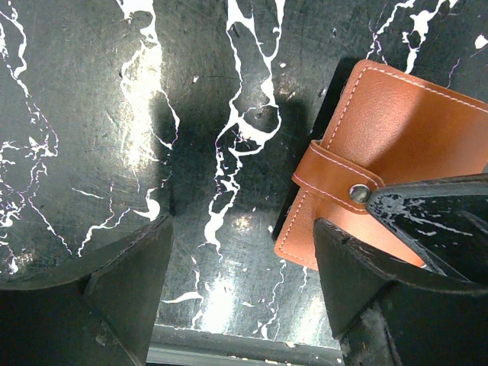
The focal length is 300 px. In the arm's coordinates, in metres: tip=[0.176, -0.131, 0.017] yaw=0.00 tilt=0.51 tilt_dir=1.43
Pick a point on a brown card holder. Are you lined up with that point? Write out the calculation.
Brown card holder: at (400, 129)
Going straight down, the gripper lands at: (239, 214)
Error right in the image ≈ 0.070 m
Error up in the image ≈ 0.049 m
Image right, in the arm's axes = (cos(yaw), sin(yaw)) = (cos(0.00), sin(0.00)) = (1.000, 0.000)
Image up, in the arm's axes = (-sin(yaw), cos(yaw)) = (0.000, 1.000)
Move = error right × image right + error up × image up = 0.070 × (1.000, 0.000) + 0.049 × (0.000, 1.000) = (0.070, 0.049) m
New position = tip + move = (0.176, -0.131) + (0.070, 0.049) = (0.246, -0.082) m
Length of the move = √(0.070² + 0.049²) = 0.085 m
Lined up (within 0.02 m)? 0.085 ≥ 0.02, so no
